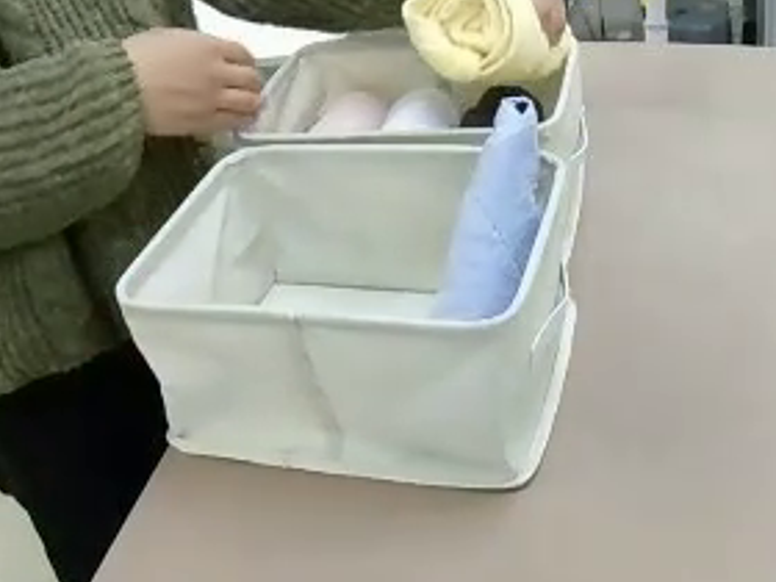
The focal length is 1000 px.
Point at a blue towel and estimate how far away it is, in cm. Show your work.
Pixel: (500, 214)
Edge pixels: (465, 203), (539, 225)
Apparent span = √((539 - 465)² + (225 - 203)²) = 77 px
True span ≈ 5.3 cm
Distance = focal length · true span / apparent span = 1000 · 5.3 / 77 = 68.8 cm
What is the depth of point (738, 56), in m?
1.165
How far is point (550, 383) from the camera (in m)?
0.722
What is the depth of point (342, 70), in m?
0.993
